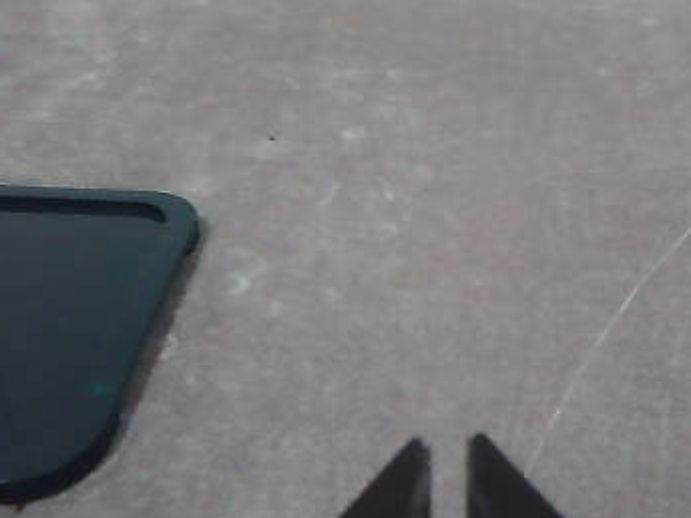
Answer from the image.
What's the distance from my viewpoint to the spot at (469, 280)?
36.1 centimeters
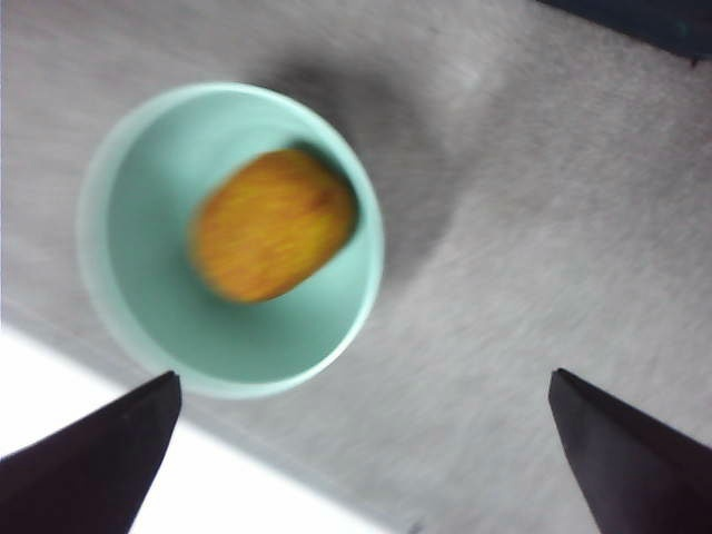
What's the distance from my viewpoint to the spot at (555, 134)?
21.3 centimeters
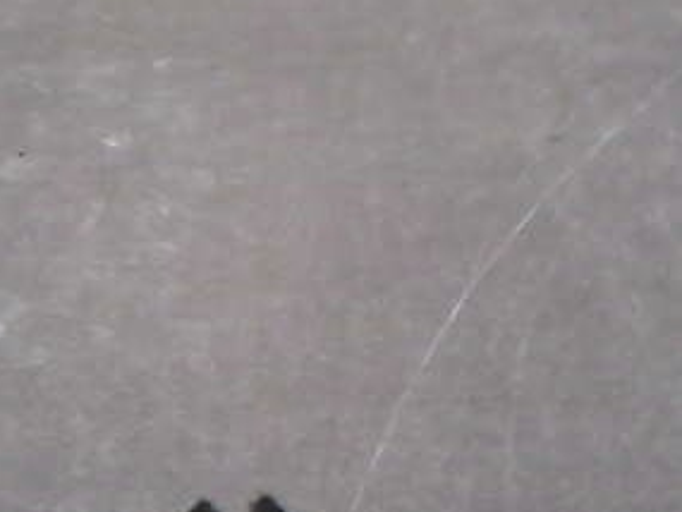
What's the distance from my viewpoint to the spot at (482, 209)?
41.9 centimeters
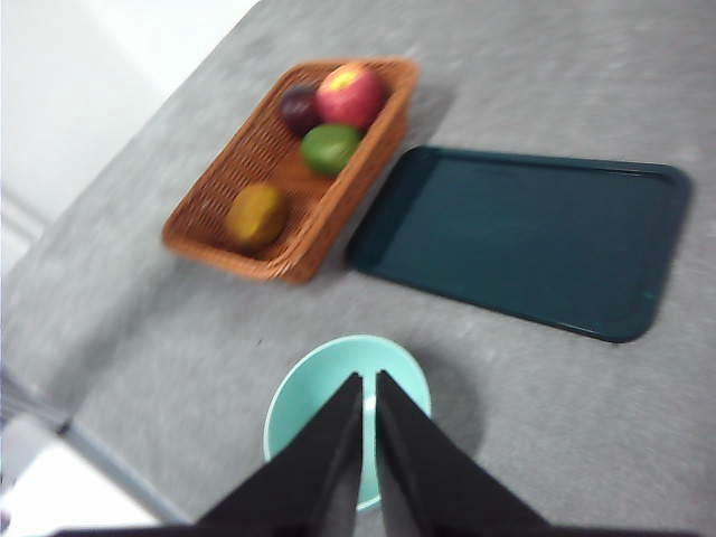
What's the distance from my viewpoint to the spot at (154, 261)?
61.0 centimeters
